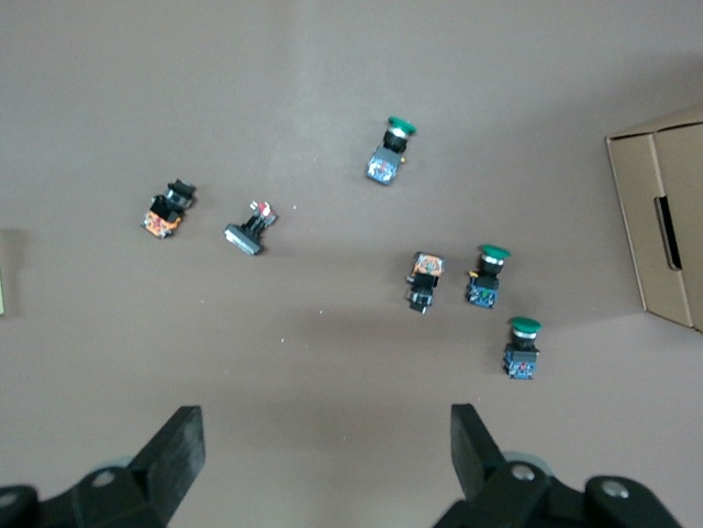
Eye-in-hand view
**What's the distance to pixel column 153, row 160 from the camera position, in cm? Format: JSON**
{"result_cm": 55.1}

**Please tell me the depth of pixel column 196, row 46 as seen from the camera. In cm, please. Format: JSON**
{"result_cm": 52.8}

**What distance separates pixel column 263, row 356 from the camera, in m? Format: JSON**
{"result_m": 0.595}

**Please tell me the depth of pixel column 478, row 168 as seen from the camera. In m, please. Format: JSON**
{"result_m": 0.548}

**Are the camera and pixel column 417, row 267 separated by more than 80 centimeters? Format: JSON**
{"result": false}

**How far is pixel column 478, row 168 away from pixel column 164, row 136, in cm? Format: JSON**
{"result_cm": 40.8}

